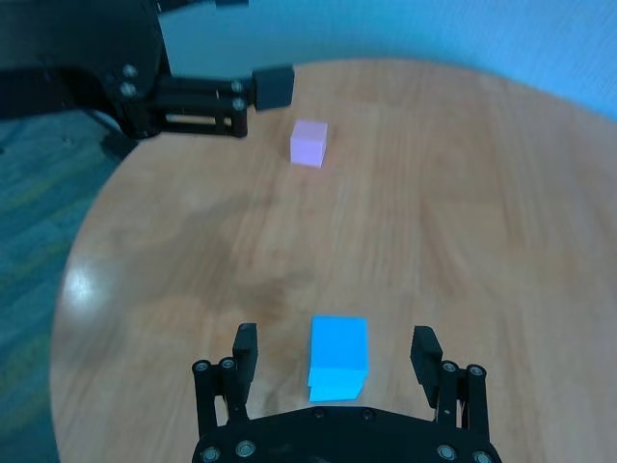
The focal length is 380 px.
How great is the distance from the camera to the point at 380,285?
293mm

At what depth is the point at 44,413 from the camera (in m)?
0.974

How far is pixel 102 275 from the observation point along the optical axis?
0.290 meters

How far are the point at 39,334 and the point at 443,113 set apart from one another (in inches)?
48.48

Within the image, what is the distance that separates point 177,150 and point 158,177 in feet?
0.130

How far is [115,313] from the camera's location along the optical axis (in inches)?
10.68

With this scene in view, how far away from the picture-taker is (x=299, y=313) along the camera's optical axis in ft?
0.905

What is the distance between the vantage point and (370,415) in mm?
105

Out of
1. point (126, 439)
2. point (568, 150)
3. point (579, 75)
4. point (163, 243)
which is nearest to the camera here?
point (126, 439)

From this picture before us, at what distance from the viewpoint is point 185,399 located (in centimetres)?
23.7

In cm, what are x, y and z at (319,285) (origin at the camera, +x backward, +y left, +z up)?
(-29.1, -0.8, -3.9)

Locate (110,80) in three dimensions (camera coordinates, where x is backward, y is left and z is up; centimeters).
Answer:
(-14.5, 7.6, 5.9)

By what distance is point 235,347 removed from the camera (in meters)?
0.157

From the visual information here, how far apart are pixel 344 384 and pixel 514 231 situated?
217mm

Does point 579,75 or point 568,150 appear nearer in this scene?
point 568,150

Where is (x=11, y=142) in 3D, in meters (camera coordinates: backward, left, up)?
(-1.615, 1.276, 0.392)

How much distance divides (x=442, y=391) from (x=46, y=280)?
1.397m

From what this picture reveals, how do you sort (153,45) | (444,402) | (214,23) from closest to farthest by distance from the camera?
(444,402)
(153,45)
(214,23)

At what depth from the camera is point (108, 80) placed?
14.5cm

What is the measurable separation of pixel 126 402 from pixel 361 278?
18.0 cm

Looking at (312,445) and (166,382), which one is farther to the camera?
(166,382)

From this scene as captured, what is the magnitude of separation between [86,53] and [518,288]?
1.024 feet
